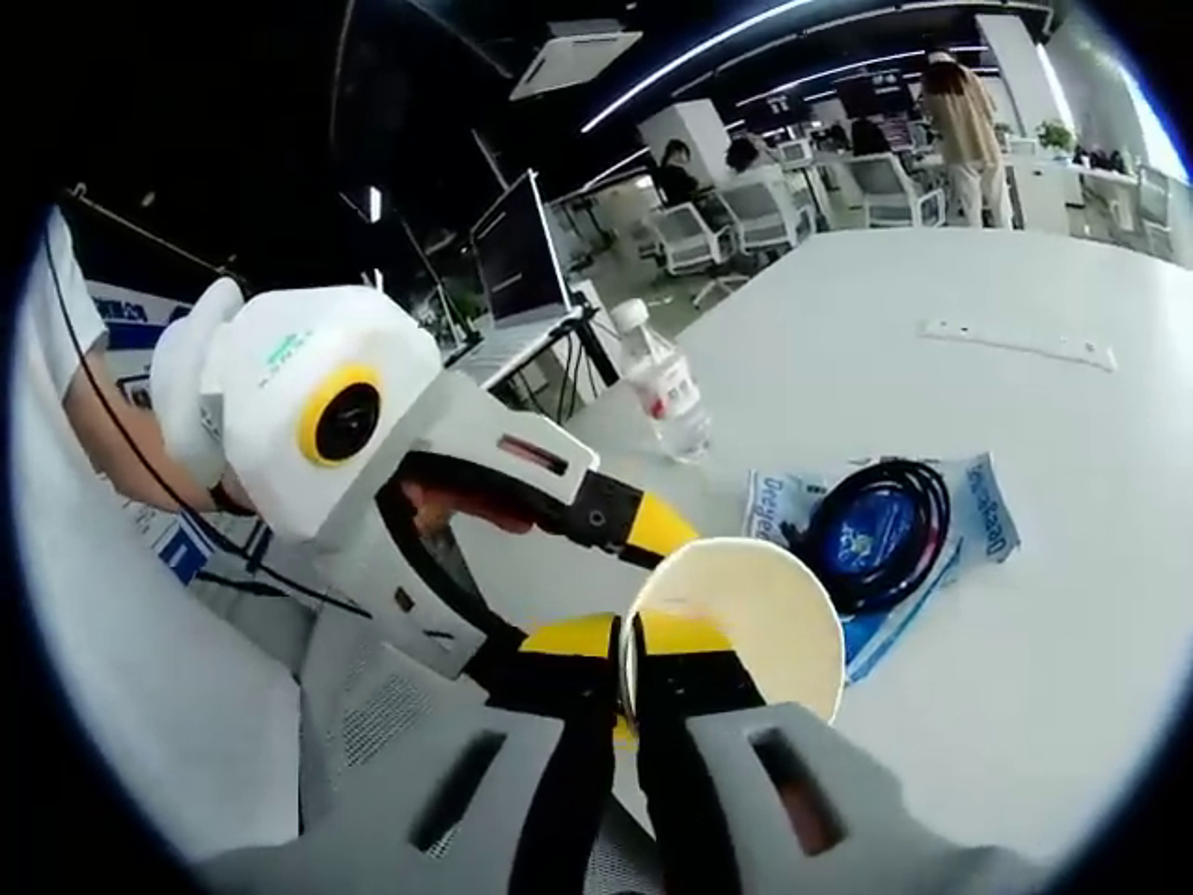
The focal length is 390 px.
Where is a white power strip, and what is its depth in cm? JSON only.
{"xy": [946, 330], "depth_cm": 35.6}
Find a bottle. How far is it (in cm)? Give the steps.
Position in the image: (657, 371)
Edge pixels: (637, 393), (688, 366)
Size in the image = √((688 − 637)² + (393 − 366)²) = 58 px
Actual size ≈ 5.4 cm
Depth = focal length × actual size ÷ size in the image = 390 × 5.4 ÷ 58 = 36.3 cm
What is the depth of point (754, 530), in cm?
27.6
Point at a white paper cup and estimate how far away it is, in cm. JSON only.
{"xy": [742, 586], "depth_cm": 11.3}
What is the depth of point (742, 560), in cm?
11.1
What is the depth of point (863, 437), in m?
0.315
